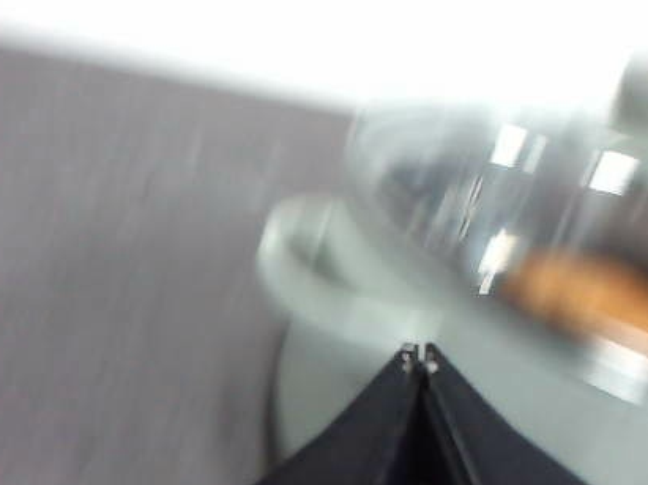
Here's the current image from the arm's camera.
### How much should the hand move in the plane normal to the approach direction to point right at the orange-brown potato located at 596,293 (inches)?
Right 3 in; down 3 in.

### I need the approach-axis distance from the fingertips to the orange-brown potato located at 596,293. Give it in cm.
About 19 cm.

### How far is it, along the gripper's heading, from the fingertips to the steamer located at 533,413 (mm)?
About 56 mm.

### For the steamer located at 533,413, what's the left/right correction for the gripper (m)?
Right 0.03 m.

